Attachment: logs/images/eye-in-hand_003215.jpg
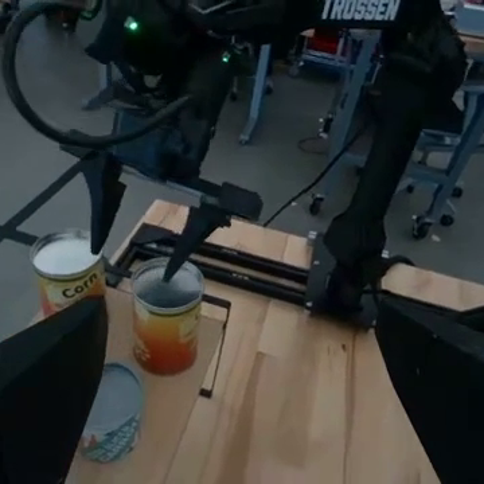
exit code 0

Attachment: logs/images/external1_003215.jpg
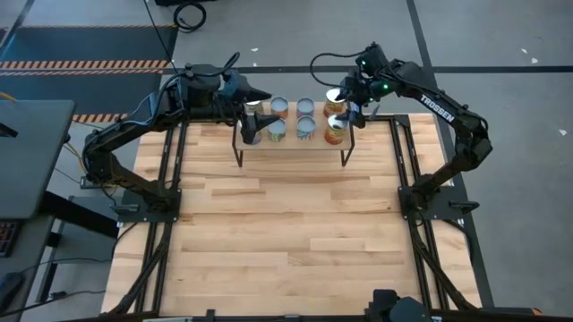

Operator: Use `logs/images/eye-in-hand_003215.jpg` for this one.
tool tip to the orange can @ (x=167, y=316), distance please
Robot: 0.278 m
